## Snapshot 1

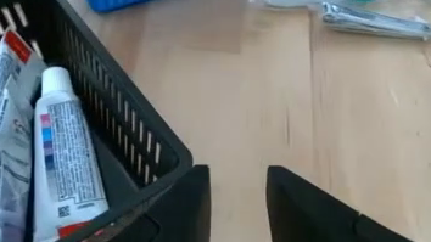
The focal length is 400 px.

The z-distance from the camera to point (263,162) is 21.2 centimeters.
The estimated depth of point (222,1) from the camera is 29.8 centimeters.
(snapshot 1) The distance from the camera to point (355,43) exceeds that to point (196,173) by 17.4 centimeters.
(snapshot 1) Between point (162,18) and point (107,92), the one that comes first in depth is point (107,92).
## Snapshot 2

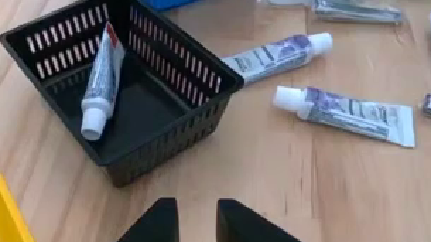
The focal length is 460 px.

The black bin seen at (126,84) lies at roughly 37.2 centimeters from the camera.
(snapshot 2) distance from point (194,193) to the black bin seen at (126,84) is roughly 11.8 centimeters
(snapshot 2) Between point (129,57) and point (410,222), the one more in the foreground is point (410,222).
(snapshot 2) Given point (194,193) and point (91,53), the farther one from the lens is point (91,53).
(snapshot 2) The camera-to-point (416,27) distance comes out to 43.8 centimeters.
